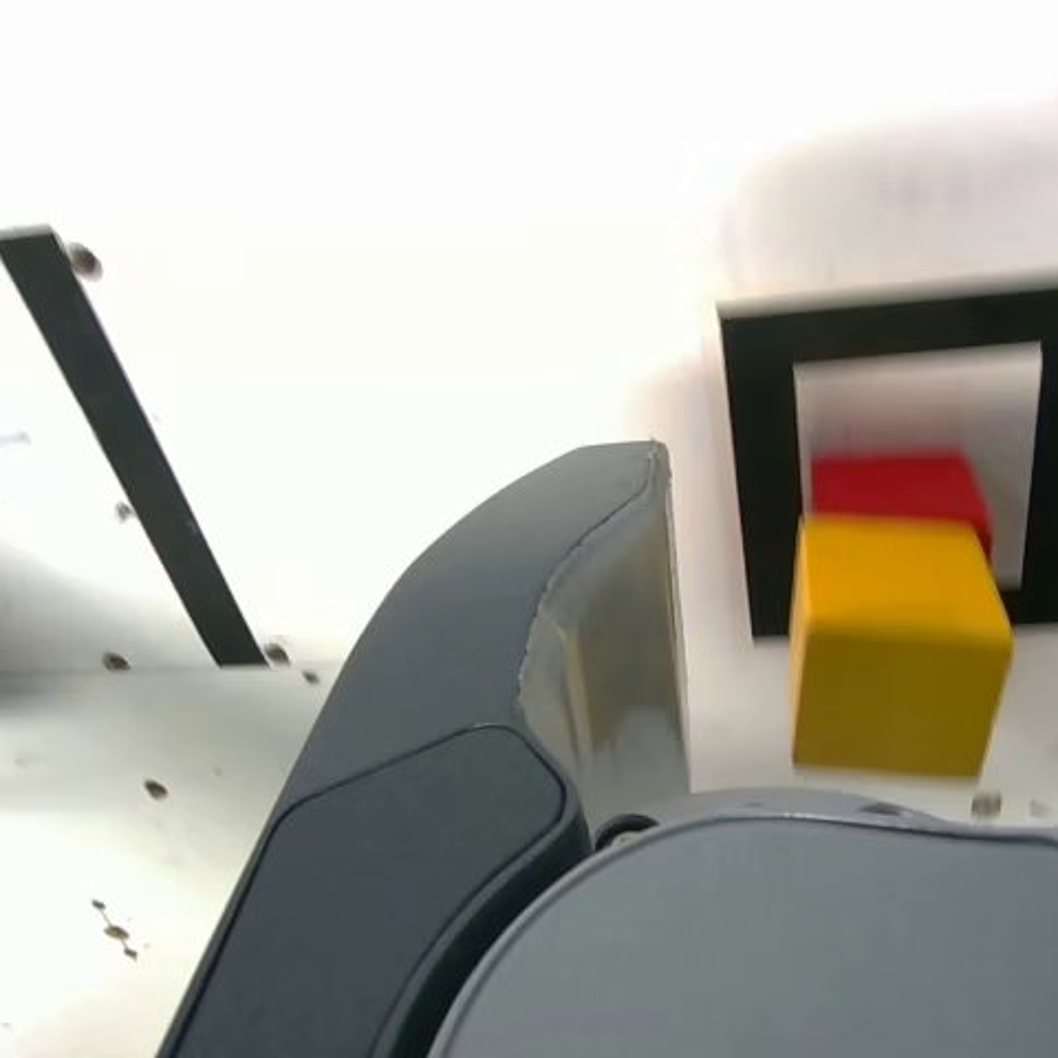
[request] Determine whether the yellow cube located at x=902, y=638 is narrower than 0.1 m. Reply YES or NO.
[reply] YES
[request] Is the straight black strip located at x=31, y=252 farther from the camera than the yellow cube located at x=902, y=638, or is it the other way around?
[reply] the straight black strip
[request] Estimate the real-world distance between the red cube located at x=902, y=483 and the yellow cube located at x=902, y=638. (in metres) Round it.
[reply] approx. 0.06 m
